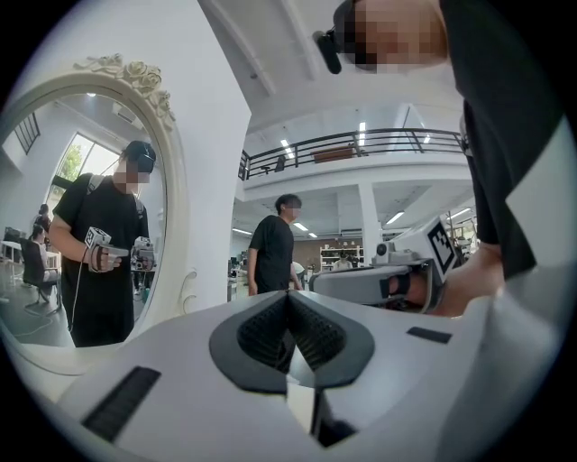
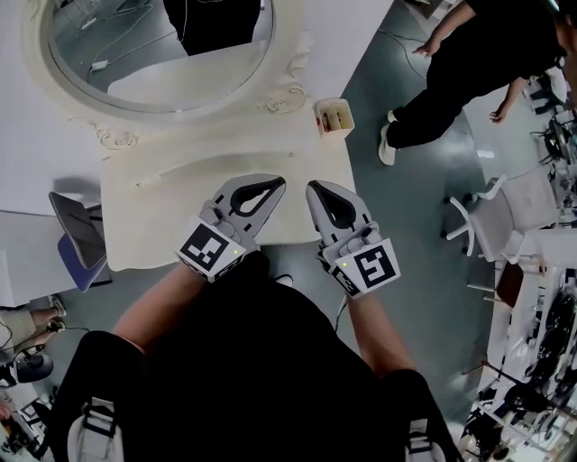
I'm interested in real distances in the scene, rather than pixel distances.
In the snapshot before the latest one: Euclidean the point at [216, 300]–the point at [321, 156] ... 291cm
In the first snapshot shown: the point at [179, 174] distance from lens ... 27cm
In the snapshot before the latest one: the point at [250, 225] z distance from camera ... 430cm
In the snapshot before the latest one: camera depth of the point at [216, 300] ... 40cm
